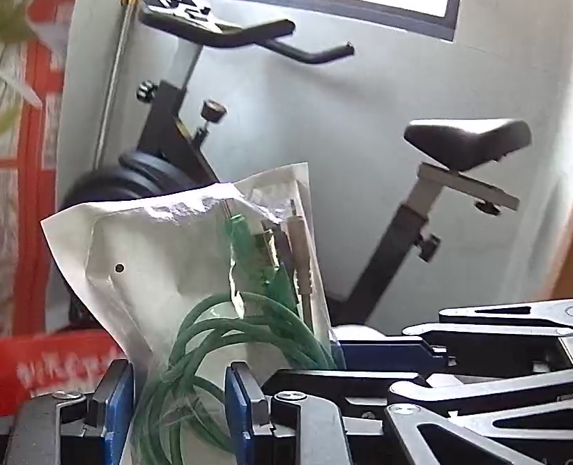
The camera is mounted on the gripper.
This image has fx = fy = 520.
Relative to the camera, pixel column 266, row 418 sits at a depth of 11.2cm.
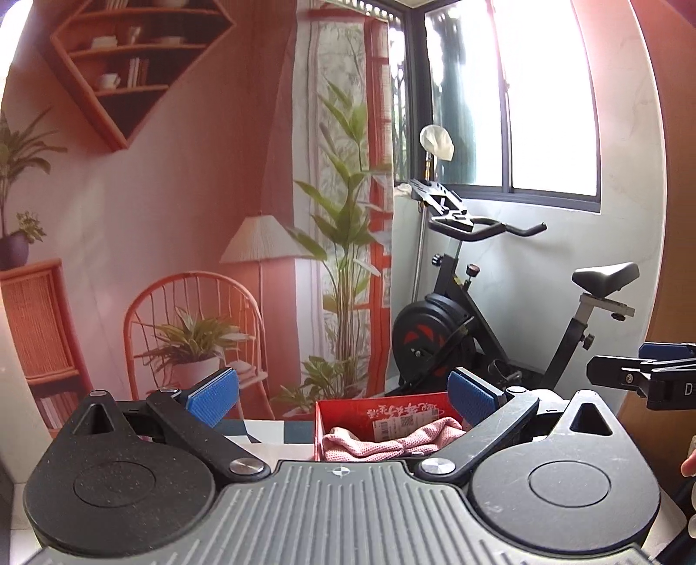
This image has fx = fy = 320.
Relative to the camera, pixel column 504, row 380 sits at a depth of 90.9cm.
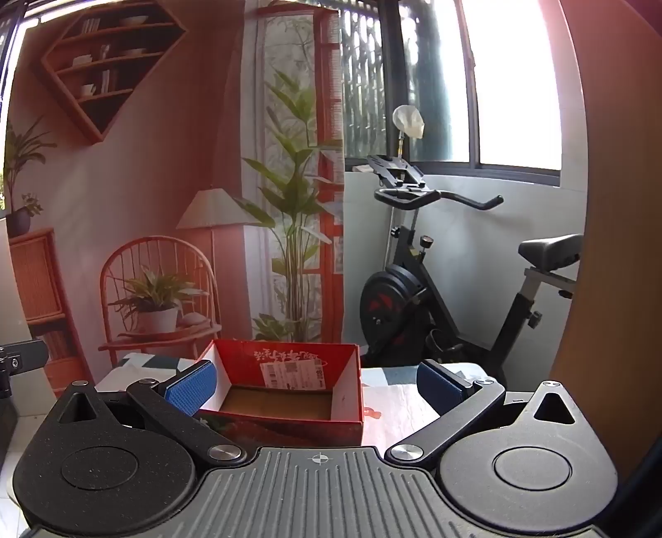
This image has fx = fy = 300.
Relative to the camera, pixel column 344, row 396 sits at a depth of 52.9cm.
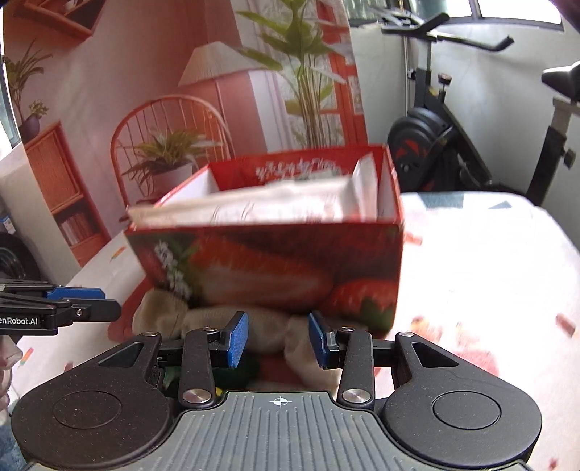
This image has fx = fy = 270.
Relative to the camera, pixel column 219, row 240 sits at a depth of 24.9cm.
